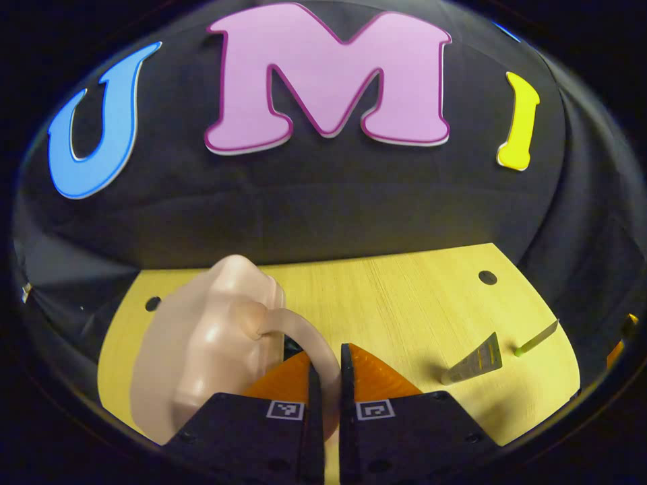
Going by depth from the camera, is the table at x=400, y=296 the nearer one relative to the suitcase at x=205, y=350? no
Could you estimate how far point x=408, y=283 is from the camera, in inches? approximately 16.0 in
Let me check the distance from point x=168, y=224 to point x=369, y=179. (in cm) approximately 37.5 cm
